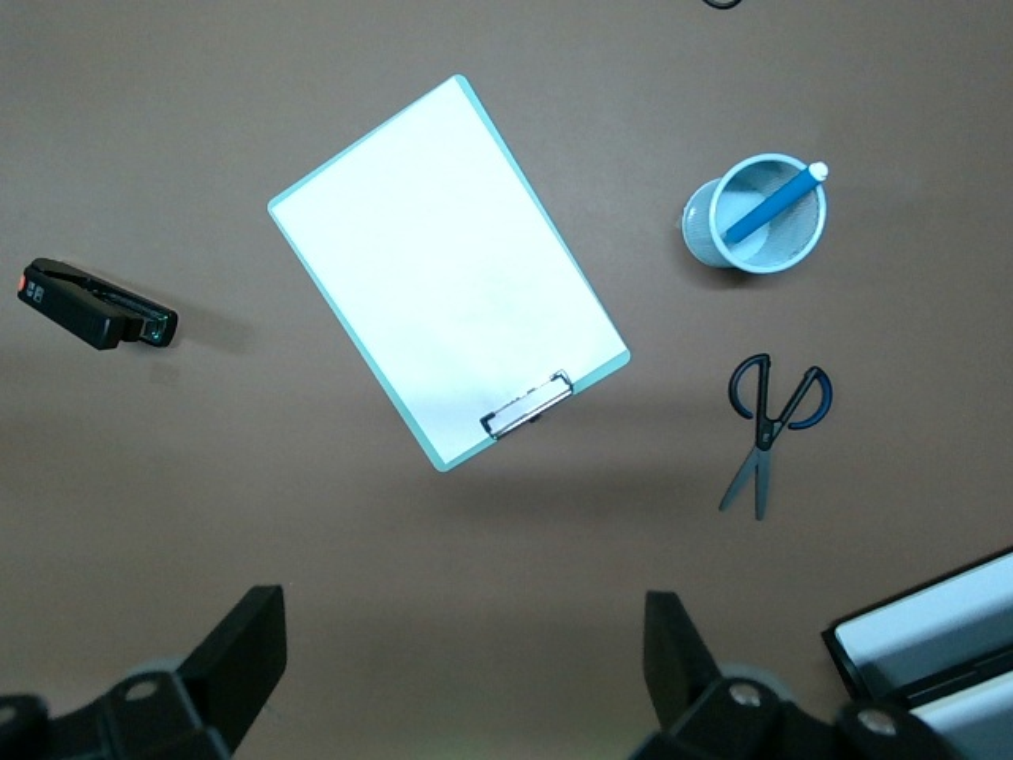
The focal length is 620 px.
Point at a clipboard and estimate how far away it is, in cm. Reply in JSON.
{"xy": [420, 230], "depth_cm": 57.7}
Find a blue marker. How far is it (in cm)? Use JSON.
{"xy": [808, 181], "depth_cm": 45.1}
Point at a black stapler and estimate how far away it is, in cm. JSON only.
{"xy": [106, 315], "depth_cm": 51.6}
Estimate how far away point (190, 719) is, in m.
0.100
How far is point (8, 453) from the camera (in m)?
0.631
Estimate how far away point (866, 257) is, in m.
0.564
